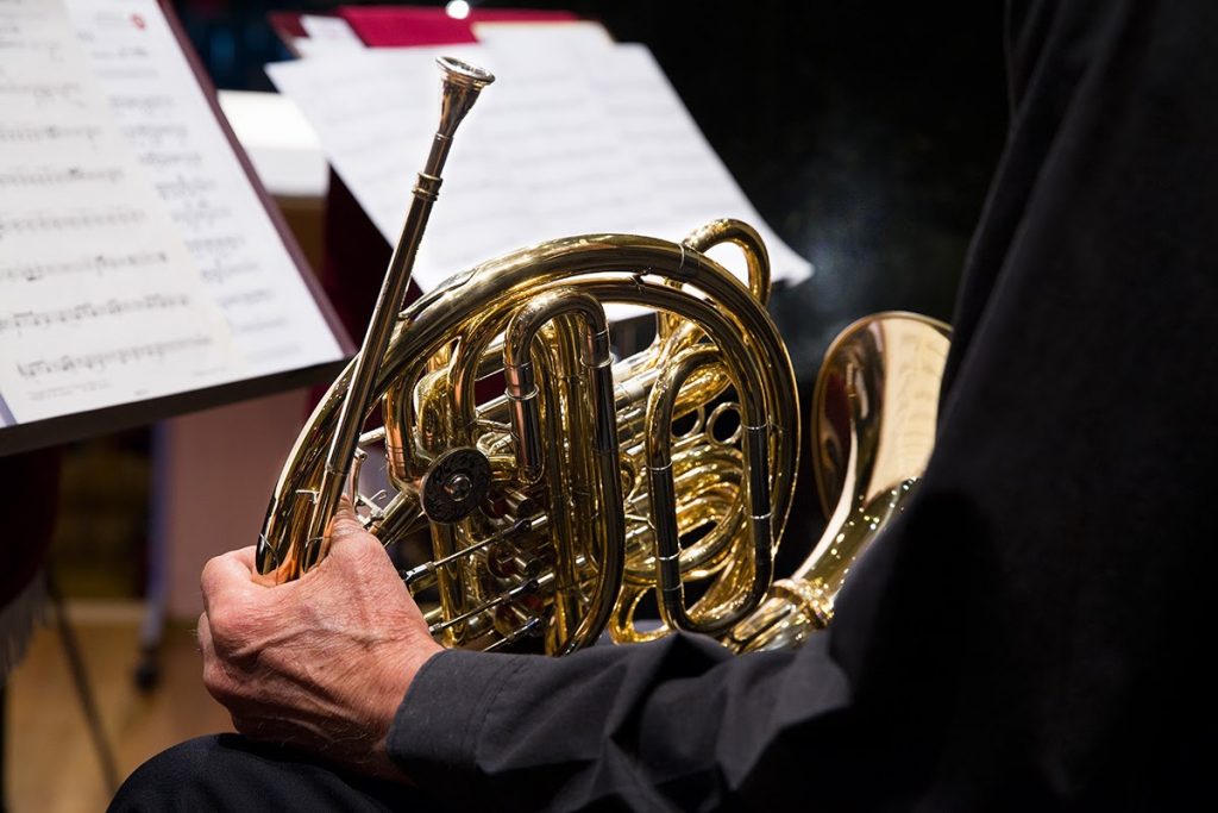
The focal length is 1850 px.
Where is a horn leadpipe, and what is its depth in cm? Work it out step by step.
Position in the image: (391, 305)
Edge pixels: (303, 568), (464, 63)
Span in the image = √((464 − 303)² + (568 − 63)²) = 530 px
Actual span ≈ 31.0 cm
Distance from the camera = focal length × actual span ÷ span in the image = 1850 × 31.0 ÷ 530 = 108.2 cm
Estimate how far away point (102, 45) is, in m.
1.581
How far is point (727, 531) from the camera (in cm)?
137.9
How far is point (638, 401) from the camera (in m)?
1.310
